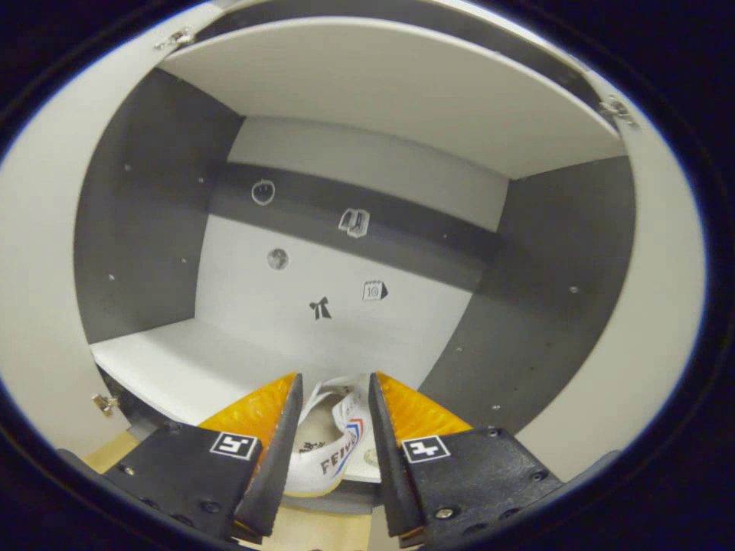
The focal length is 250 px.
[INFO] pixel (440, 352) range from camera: 42.0 cm
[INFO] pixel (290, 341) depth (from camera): 43.4 cm
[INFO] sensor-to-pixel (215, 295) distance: 41.4 cm
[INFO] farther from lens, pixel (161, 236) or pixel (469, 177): Pixel (469, 177)
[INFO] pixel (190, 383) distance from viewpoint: 22.5 cm
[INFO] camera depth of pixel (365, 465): 19.4 cm
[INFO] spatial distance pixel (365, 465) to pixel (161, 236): 44.2 cm
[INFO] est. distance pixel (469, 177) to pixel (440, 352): 35.2 cm
